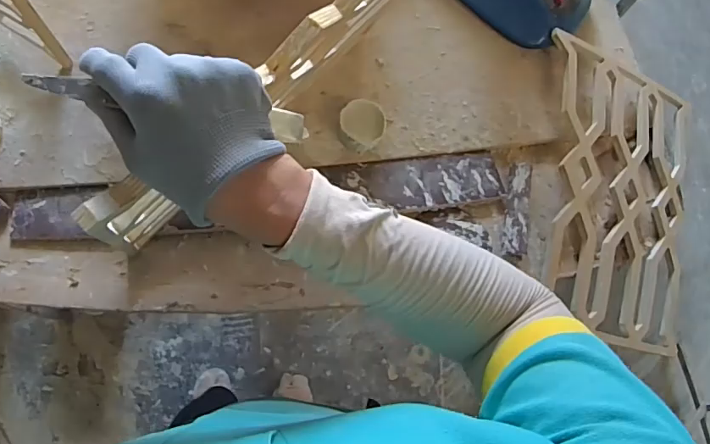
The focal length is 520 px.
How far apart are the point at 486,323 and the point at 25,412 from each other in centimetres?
134.1

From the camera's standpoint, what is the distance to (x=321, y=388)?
1365mm

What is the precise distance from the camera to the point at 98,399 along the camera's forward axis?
1.24 meters

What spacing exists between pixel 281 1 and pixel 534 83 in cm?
40.8

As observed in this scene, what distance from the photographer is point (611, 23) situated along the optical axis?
0.82 m

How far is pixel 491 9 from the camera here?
745mm

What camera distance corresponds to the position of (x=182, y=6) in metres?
0.66

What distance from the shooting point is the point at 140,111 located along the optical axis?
0.26 metres

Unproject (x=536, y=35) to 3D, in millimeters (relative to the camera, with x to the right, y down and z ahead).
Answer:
(295, -271, 744)

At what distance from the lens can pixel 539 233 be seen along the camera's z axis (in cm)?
68.5

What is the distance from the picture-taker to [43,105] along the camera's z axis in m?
0.60

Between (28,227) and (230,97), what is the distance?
441 millimetres

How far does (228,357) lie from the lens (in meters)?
1.35

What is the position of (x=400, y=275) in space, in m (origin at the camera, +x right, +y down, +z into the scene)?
(0.030, 0.034, 0.334)

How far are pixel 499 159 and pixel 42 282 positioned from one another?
0.62m

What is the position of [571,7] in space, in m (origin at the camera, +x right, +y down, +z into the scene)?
(0.369, -0.321, 0.747)

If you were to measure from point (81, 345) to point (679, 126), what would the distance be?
148.5cm
